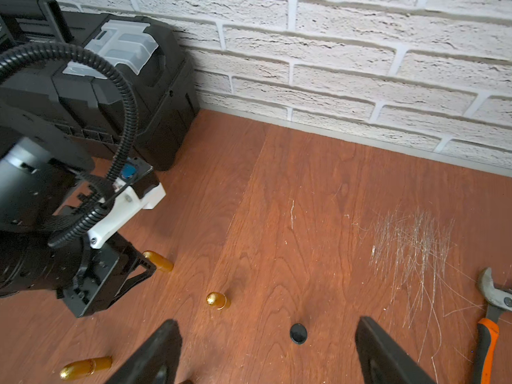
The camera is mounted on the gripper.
Prompt: How far does the hand need to go straight ahead to be even with the pliers? No need to be exact. Reply in plain English.
Response: Estimated 7 inches.

Prompt: The gripper needs to line up with the pliers; what side-to-side move does that take? No need to be exact. Reply in plain English.
Response: It comes to 13 inches to the right.

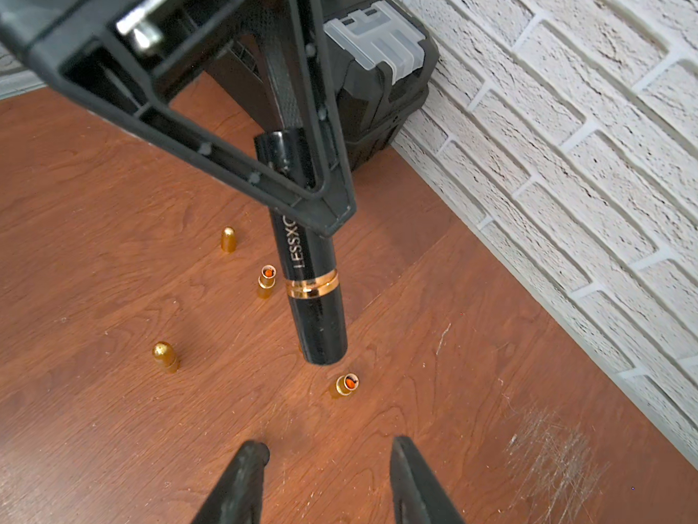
Prompt: How far does the hand need to go straight ahead to be even with the matt black tube? No need to be exact. Reply in plain English.
Response: Estimated 2 inches.

Prompt: The gripper needs to line up with the black toolbox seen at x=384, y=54; what side-to-side move does that take? No need to be exact. Reply in plain English.
Response: It comes to 2 inches to the right.

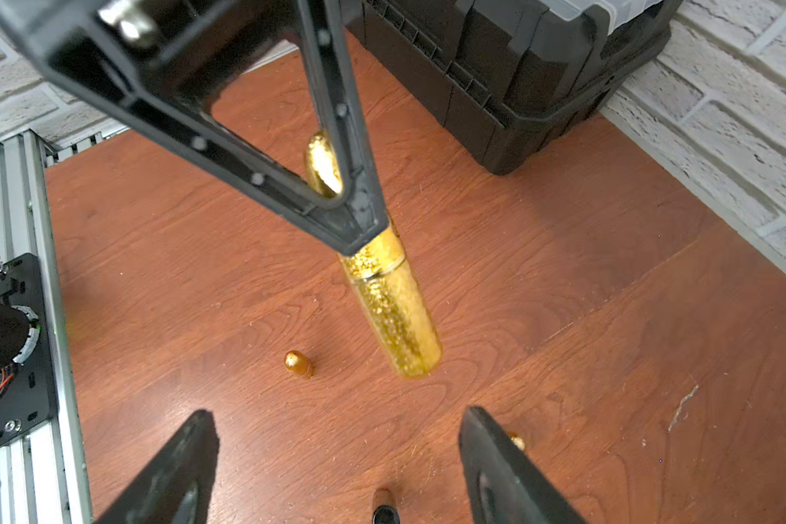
Prompt: How far does the hand need to go straight ahead to be even with the black cap? No need to be exact. Reply in plain English.
Response: Estimated 3 inches.

Prompt: The gripper needs to line up with the black cap; what side-to-side move does that take? No need to be exact. Reply in plain English.
Response: It comes to 1 inch to the right.

